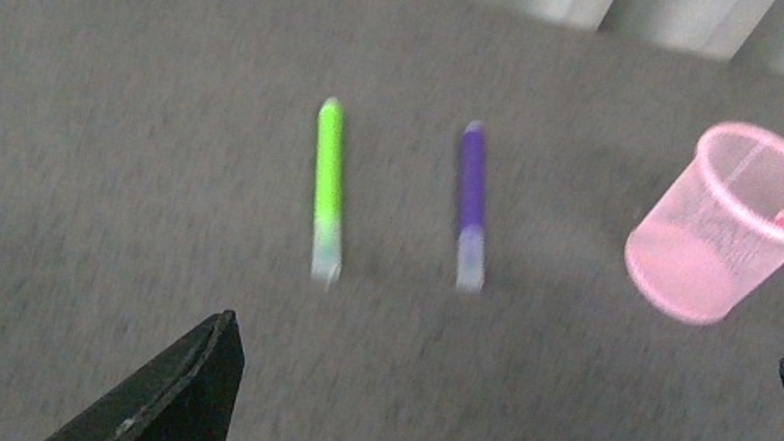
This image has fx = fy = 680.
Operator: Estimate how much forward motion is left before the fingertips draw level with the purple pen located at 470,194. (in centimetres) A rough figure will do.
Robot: About 31 centimetres, forward only.
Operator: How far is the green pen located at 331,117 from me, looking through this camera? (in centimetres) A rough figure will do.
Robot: 44 centimetres or so.
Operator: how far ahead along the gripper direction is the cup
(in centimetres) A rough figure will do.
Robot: The cup: 24 centimetres.
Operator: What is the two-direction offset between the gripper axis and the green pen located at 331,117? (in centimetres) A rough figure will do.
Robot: Go 8 centimetres left and 11 centimetres down.
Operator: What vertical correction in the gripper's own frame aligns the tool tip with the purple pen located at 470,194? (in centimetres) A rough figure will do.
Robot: Shift 15 centimetres down.
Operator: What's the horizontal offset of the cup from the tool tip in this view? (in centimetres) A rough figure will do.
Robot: Roughly 14 centimetres right for the cup.
